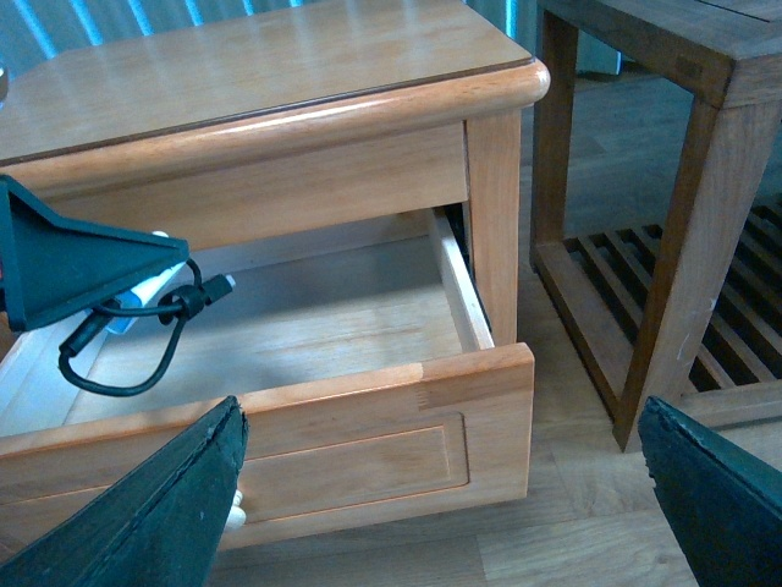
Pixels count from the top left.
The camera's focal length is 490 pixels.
the charger at (141, 294) left-right relation to gripper = left
end effector to the charger at (141, 294) axial (millimetres) = 135
